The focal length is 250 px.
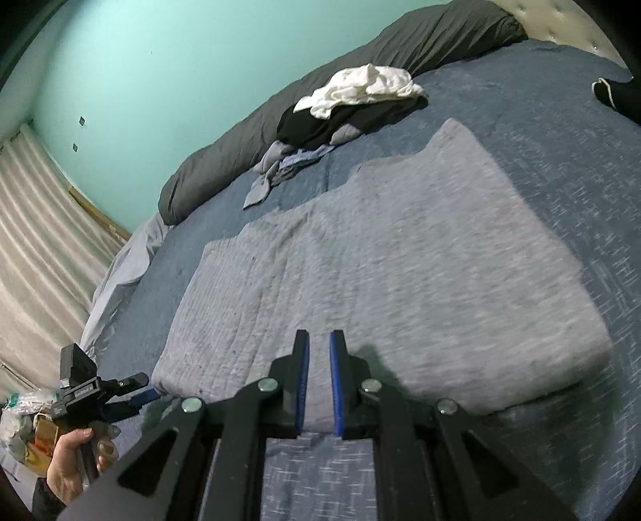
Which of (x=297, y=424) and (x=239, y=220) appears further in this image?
(x=239, y=220)

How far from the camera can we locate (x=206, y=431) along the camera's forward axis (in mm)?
62

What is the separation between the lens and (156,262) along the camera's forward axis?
0.964m

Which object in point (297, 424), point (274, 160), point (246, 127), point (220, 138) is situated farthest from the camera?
point (220, 138)

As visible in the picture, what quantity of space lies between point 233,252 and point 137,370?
14.72 inches

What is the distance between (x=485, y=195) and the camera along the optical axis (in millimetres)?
144

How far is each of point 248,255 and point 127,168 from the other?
65.54 inches

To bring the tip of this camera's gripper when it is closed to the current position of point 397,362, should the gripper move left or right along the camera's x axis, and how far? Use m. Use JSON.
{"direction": "right", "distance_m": 0.043}

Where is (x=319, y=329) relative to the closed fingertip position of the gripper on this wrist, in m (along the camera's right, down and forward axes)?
(0.000, 0.006, 0.052)

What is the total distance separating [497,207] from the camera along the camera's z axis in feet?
0.431

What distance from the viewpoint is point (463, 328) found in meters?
0.109

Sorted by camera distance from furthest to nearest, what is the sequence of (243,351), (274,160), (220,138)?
(220,138), (274,160), (243,351)

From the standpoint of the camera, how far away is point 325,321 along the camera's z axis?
0.599 ft

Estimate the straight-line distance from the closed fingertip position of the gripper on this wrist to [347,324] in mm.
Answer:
44

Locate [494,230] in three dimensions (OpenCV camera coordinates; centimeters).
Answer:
(11.4, -2.7, 12.6)

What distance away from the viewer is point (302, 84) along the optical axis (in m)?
0.727

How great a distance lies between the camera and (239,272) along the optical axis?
32.2 cm

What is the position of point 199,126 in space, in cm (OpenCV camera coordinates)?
(-64.0, -78.7, 103.2)

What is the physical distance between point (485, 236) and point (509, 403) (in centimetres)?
10.2

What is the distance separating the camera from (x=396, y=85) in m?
0.428

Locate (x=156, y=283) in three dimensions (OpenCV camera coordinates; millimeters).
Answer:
(-550, 40, 704)

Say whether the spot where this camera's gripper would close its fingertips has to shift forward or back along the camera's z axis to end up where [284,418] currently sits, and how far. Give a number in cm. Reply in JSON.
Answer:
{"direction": "back", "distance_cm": 6.0}

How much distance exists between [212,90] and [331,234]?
1.197m

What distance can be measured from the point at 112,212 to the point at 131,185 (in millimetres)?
465

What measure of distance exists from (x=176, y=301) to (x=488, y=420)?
561mm

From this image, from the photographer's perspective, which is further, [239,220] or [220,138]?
[220,138]

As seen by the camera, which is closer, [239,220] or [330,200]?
[330,200]
